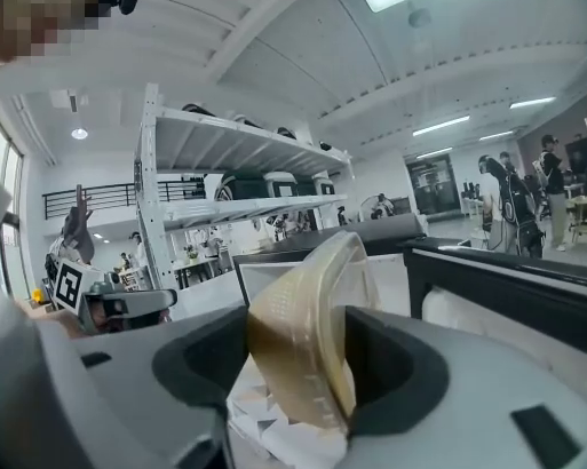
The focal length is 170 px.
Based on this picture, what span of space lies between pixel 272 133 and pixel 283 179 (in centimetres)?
36.2

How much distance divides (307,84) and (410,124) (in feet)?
8.86

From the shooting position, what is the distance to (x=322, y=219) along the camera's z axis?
7.560 feet

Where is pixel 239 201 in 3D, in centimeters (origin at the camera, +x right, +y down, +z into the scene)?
(-24.4, -14.6, 75.4)

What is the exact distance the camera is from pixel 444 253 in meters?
0.12

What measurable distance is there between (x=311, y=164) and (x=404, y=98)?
216.4 centimetres

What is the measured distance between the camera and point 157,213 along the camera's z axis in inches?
19.69

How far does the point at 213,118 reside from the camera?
676mm

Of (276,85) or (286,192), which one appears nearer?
(286,192)

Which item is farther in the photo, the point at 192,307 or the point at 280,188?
the point at 280,188

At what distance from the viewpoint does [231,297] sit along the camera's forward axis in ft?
2.39

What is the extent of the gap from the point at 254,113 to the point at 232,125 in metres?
1.56

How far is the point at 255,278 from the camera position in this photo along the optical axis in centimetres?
45.6

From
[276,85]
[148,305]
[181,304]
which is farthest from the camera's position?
[276,85]

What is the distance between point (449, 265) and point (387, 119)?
3.82 metres

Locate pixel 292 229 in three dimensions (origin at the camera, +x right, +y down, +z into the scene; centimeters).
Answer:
(-1.8, -8.0, 269.6)

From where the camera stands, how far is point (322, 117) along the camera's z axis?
2504 millimetres

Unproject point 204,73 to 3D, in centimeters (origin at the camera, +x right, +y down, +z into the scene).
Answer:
(-79.3, -138.8, 105.5)

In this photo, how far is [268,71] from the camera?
4.505 ft

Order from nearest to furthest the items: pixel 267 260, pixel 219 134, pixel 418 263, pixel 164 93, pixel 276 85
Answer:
pixel 418 263 < pixel 267 260 < pixel 219 134 < pixel 164 93 < pixel 276 85

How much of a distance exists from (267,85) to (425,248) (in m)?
2.29

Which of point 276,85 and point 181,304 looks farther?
point 276,85

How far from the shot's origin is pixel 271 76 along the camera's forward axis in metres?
1.45
